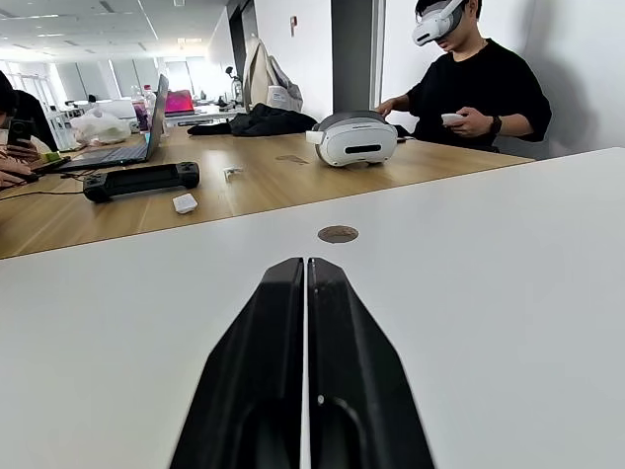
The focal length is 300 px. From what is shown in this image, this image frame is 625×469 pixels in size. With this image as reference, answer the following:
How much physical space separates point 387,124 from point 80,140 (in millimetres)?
1200

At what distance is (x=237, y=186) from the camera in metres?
0.595

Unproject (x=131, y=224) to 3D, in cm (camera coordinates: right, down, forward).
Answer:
(-26.2, -1.4, 43.9)

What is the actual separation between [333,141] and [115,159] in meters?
0.661

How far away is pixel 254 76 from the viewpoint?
159.9 cm

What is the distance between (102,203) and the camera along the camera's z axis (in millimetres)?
532

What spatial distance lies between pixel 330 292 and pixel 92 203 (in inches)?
24.10

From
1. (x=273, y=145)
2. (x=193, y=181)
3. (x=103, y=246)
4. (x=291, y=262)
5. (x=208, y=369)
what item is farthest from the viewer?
(x=273, y=145)

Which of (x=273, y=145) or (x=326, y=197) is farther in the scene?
(x=273, y=145)

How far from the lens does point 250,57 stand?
157.7 cm

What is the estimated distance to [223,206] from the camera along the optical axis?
1.613 ft

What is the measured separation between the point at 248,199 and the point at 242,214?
0.225 ft

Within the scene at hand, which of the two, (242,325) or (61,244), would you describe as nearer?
(242,325)

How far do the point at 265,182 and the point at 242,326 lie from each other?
56.3 cm

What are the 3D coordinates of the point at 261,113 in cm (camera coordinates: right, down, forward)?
(-23.6, -55.7, 141.5)

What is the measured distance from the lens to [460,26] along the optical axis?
3.468ft

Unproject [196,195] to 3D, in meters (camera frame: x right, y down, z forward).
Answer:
(-0.212, -0.072, 0.556)

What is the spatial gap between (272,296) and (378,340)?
2.6cm

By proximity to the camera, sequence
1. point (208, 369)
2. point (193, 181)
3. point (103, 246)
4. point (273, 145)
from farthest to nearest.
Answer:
point (273, 145), point (193, 181), point (103, 246), point (208, 369)

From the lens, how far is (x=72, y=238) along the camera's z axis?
40.7 cm

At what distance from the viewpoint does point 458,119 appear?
3.482ft

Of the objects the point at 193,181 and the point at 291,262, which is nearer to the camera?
the point at 291,262

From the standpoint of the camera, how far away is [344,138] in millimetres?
625
